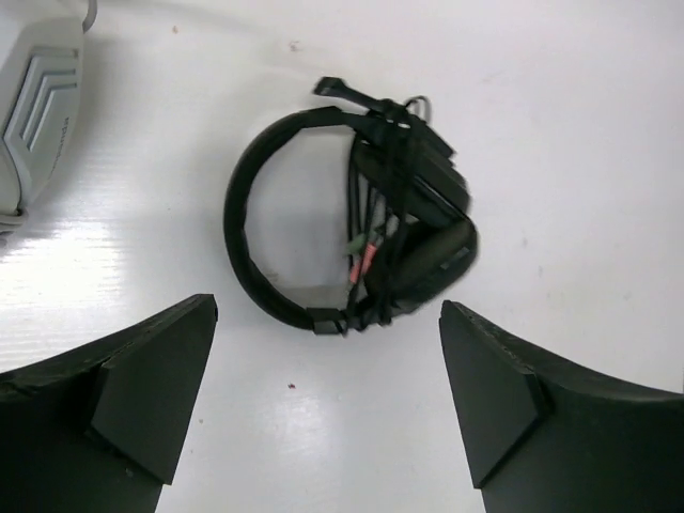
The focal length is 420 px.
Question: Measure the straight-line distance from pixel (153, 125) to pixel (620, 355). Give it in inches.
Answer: 21.2 inches

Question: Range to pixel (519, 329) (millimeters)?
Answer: 419 millimeters

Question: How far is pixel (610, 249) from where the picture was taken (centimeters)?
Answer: 46.4 centimeters

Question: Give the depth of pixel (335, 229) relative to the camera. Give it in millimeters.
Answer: 331 millimeters

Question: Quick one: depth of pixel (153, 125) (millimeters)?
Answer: 274 millimeters

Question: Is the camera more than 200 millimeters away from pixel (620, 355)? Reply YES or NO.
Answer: YES

